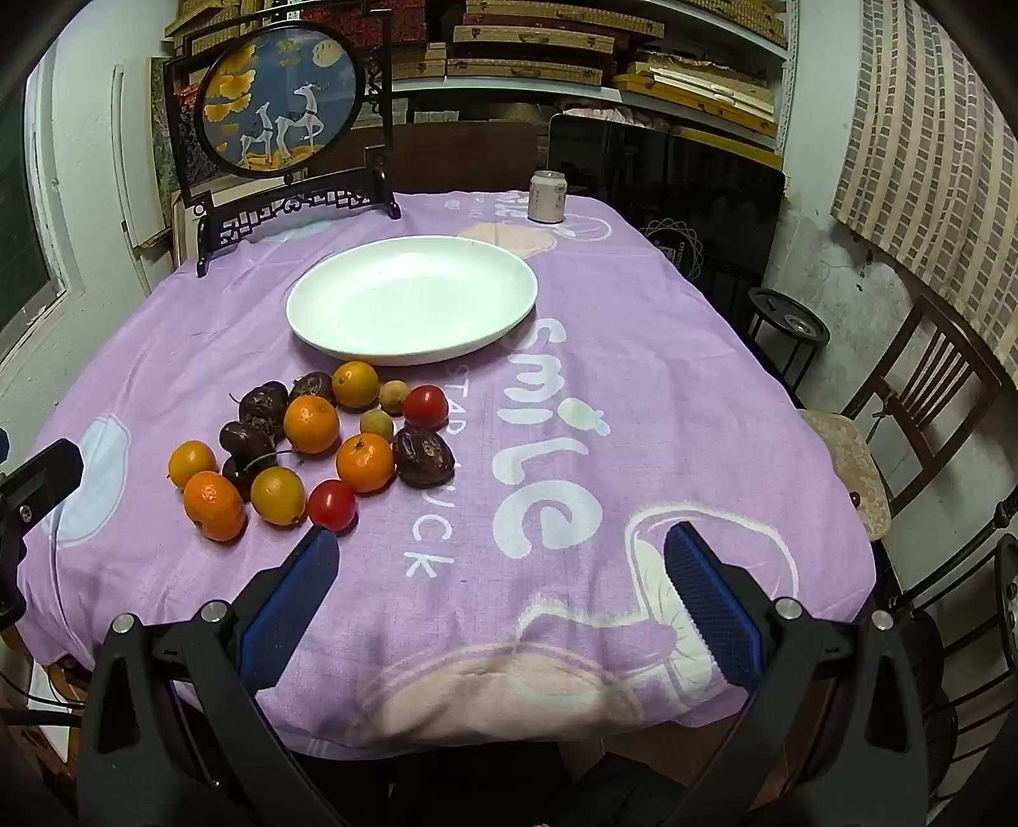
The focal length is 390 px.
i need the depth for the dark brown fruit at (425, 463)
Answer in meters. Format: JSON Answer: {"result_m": 0.233}
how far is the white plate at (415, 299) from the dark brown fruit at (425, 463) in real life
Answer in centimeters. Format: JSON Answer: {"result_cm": 23.0}
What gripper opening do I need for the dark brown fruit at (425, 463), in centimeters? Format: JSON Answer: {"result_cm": 3.7}
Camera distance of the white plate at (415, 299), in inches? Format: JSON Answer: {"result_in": 15.7}
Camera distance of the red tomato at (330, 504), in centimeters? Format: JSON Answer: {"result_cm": 20.5}
